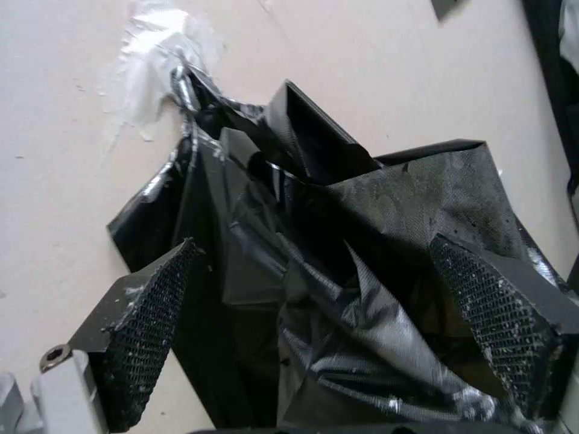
Which object, the surface at (12, 119) or the surface at (363, 113), has more distance to the camera?
A) the surface at (12, 119)
B) the surface at (363, 113)
Answer:
B) the surface at (363, 113)
Which object, the surface at (494, 75) or the surface at (101, 128), has more distance to the camera?
A) the surface at (101, 128)
B) the surface at (494, 75)
Answer:
B) the surface at (494, 75)
what is distance of the surface at (69, 105) to the camera
A) 100mm
B) 296mm
C) 206mm
D) 144mm
Answer:
B) 296mm
